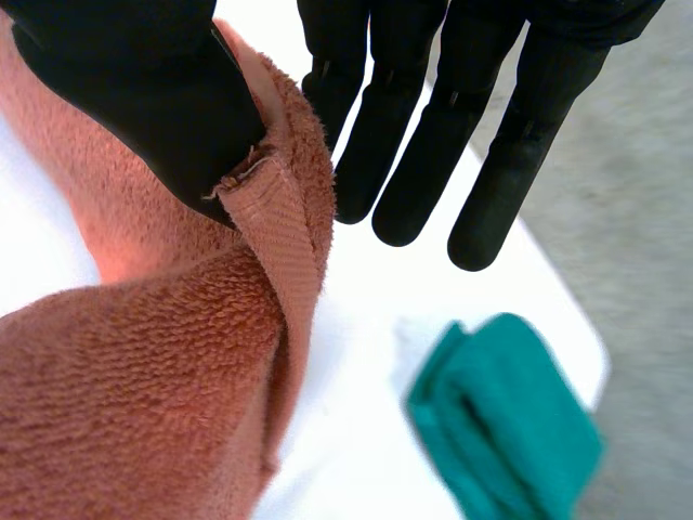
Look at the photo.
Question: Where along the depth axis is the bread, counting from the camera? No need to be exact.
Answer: No bread in view, so I can't say.

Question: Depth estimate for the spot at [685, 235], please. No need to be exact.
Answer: I'd estimate 562 mm.

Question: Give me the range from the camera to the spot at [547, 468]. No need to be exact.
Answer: 330 mm, roughly.

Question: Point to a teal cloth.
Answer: [510, 423]

